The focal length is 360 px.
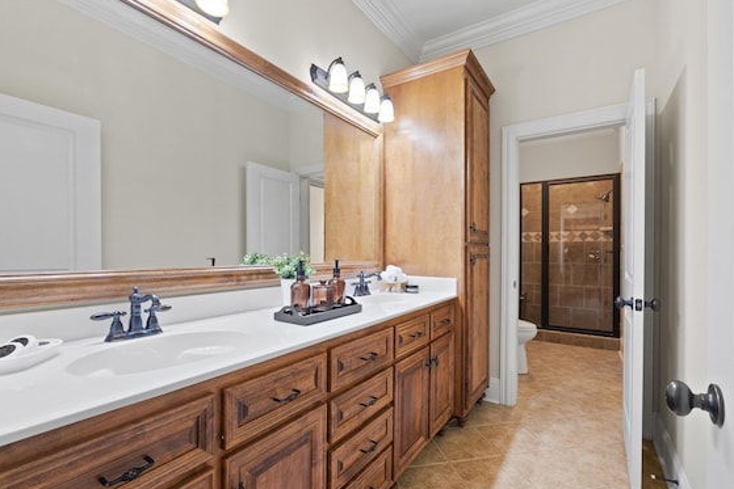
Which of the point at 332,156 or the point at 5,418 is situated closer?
the point at 5,418

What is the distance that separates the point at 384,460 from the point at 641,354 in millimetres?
1238

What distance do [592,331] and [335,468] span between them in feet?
13.9

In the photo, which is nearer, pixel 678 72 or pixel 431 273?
pixel 678 72

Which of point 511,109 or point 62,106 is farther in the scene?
point 511,109

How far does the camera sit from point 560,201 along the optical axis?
15.6 feet

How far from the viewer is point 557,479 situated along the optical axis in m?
1.79

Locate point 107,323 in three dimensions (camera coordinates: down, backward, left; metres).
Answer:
(0.25, -1.13, 0.82)

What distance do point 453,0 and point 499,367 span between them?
257cm

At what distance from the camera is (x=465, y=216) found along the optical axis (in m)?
2.27

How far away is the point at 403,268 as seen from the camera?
8.16 ft

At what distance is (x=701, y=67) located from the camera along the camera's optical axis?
1.37m

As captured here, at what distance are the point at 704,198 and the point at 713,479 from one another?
3.78 feet

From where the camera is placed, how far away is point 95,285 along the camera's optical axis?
110cm

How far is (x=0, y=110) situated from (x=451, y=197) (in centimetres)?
200

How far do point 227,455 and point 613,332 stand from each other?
4.65m

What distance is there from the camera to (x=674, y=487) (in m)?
1.66

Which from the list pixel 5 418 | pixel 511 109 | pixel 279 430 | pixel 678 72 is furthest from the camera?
pixel 511 109

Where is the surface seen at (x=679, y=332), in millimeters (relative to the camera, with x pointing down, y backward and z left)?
(407, -1698, -1442)

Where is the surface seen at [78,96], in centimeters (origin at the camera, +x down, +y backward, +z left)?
(-45, -110, 88)

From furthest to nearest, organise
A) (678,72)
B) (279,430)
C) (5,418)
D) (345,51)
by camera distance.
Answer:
(345,51), (678,72), (279,430), (5,418)

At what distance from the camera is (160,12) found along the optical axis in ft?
4.24

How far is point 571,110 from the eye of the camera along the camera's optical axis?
2489mm
